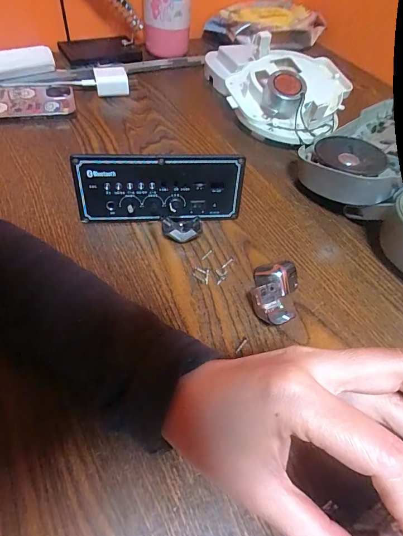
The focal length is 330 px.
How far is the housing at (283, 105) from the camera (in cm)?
44.1
